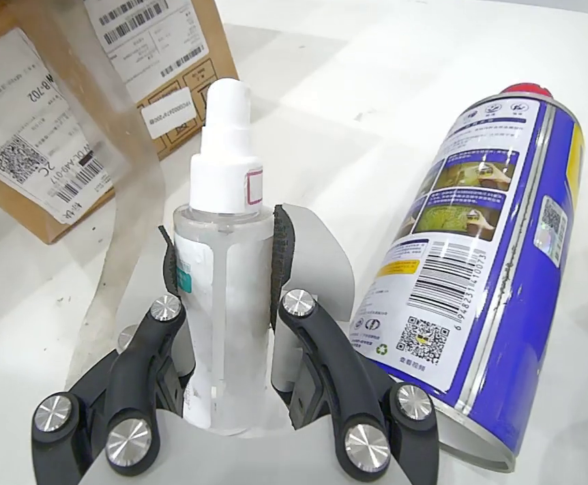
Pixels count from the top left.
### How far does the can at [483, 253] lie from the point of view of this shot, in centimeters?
12.2

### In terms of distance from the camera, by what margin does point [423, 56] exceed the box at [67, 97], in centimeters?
9.1

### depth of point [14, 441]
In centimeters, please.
17.3

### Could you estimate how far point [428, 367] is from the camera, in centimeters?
10.6

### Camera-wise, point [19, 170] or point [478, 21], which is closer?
point [19, 170]

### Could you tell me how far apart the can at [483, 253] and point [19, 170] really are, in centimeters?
29.0

